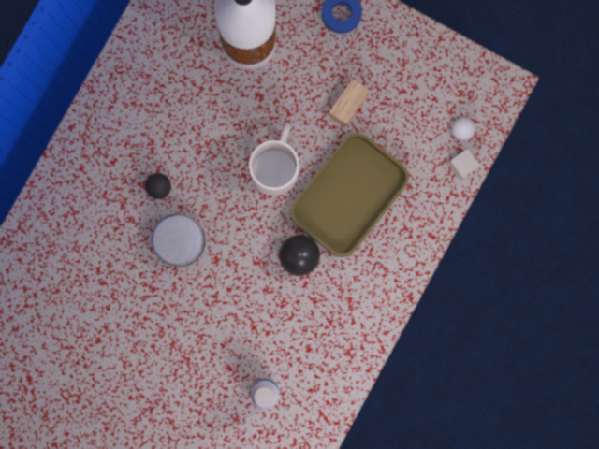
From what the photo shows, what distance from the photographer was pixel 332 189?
72.69 inches

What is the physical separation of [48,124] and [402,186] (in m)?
0.661

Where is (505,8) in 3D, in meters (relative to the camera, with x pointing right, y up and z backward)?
(0.491, 0.513, -2.688)

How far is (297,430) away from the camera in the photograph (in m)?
1.822

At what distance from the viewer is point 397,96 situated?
1.862 m

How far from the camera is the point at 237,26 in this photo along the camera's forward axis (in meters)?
1.612

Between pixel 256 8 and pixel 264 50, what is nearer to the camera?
pixel 256 8

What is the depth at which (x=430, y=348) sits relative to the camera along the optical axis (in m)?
2.630

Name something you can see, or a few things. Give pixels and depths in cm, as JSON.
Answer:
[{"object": "tray", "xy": [349, 195], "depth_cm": 184.6}, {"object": "block", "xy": [463, 164], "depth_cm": 182.2}]

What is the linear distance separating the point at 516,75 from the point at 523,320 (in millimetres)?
918

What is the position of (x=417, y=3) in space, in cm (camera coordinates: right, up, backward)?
(28.1, 52.6, -268.5)

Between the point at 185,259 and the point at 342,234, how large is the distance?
25.7cm

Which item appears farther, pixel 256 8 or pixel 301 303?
pixel 301 303

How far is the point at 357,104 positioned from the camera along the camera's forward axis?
1.825m

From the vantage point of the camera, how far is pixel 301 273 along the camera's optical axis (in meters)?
1.790

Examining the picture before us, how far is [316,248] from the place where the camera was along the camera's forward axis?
5.883ft

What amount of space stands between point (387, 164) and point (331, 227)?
0.454ft
